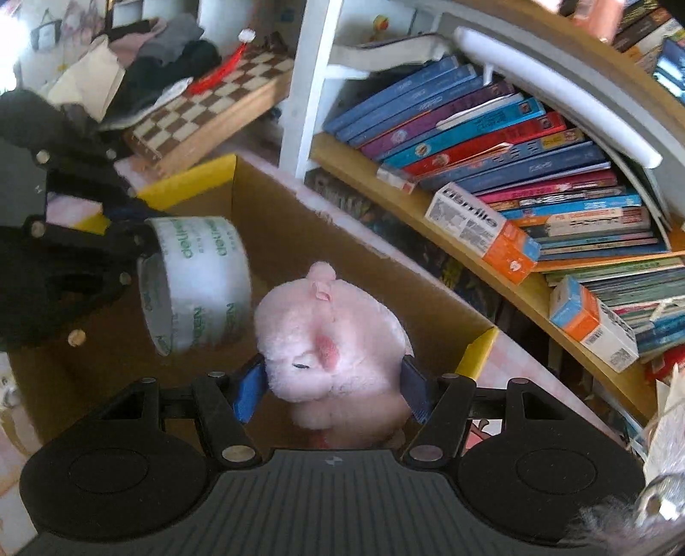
Operator: What's the camera's distance to the spot at (102, 139)?
A: 258 mm
B: 373 mm
C: 782 mm
D: 540 mm
Robot: B
Operator: The spot at (101, 116) is how far from the camera?
A: 707 mm
B: 340 mm
C: 164 mm
D: 1469 mm
Robot: B
Operator: Would the spot at (504, 279) be more than 200 mm from the camera in this shot?
A: Yes
B: No
Robot: A
Operator: Give the depth of the spot at (478, 353) relative to the camera.
A: 77 mm
B: 162 mm
Robot: B
Operator: How distant is the spot at (359, 436) from the spot at (504, 279)?
A: 295 mm
B: 637 mm
Robot: A
Operator: Estimate the camera's range to the spot at (494, 67).
A: 224 mm
B: 354 mm
Robot: A
Operator: Quick check: how far is the spot at (206, 519) from the spot at (102, 139)?
A: 116 mm
B: 1199 mm
C: 253 mm
D: 551 mm
Robot: D
